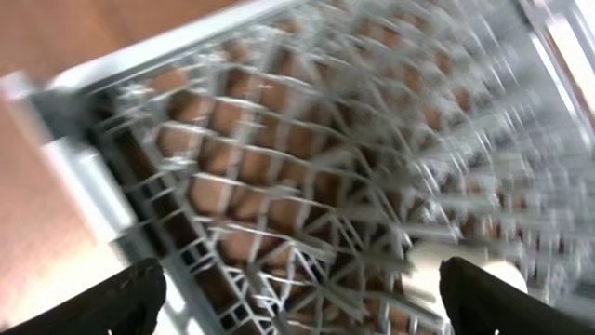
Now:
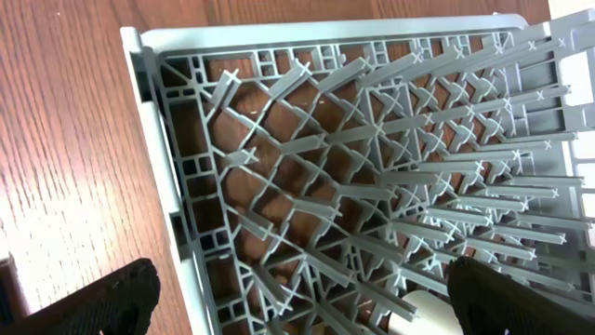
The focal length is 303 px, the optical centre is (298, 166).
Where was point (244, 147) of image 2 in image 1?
[199, 155]
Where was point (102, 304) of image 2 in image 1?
on the gripper
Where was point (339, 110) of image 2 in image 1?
[285, 88]
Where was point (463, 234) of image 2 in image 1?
[458, 174]
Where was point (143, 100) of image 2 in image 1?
[47, 141]
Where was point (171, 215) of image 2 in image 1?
[111, 243]
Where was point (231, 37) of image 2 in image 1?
[145, 53]
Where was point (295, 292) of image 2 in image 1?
[292, 280]
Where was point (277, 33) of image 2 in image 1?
[190, 34]
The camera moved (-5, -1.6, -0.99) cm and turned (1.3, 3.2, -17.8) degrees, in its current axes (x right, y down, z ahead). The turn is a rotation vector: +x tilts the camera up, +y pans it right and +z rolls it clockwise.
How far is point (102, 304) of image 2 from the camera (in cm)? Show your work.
Match in image 1: it moves with the camera, so can't triangulate
Depth ~ 7.0 cm
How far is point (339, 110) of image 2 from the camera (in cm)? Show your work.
Match in image 1: (285, 88)
Lens distortion: small
Corrected for the turn = (285, 88) rotated by (-1.3, -3.2, 17.8) degrees = (292, 92)
Disparity in x = 292 - 339 = -47 px
Pixels from centre = 292 - 298 = -6 px
Depth = (focal length * move right - pixels from centre * move ahead) / disparity = (303 * (-5) - (-6) * (-0.99)) / (-47) = (-1515 - 5.94) / (-47) = -1520.94 / (-47) = 32.4 cm
